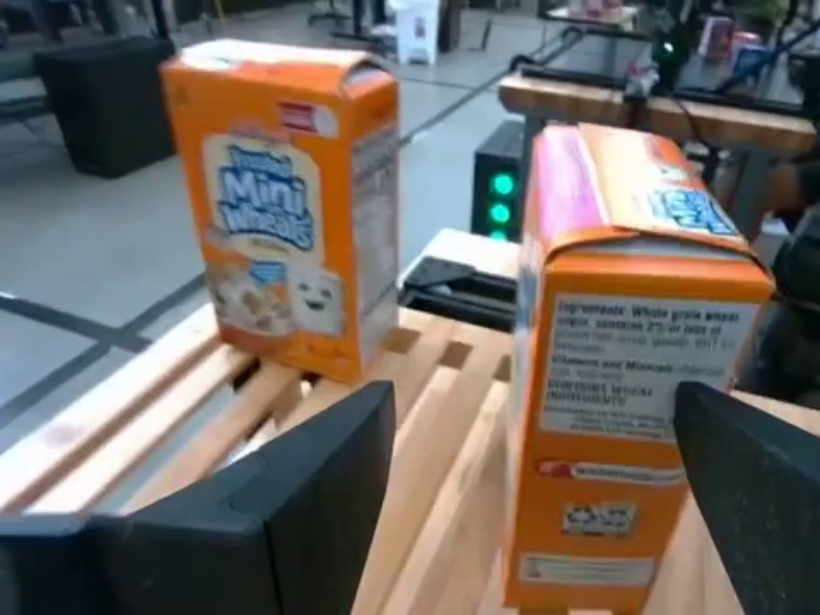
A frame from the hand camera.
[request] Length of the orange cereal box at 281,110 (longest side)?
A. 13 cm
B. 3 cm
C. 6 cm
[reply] A
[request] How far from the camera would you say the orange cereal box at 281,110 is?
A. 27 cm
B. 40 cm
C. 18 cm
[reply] C
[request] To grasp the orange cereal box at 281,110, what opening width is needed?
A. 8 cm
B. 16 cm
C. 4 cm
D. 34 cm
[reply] A
